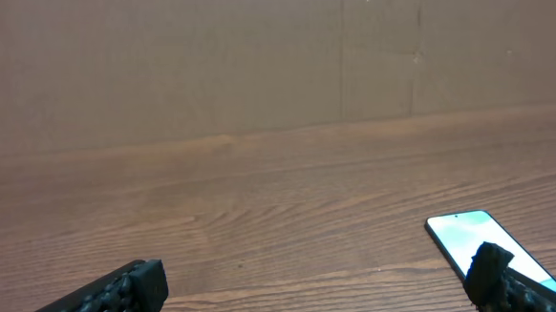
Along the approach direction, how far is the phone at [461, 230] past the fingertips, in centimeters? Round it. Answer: 20 centimeters.
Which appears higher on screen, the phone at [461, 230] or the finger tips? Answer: The phone at [461, 230].
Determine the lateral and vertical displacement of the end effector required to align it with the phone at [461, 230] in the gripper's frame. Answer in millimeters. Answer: Right by 169 millimeters, down by 137 millimeters.
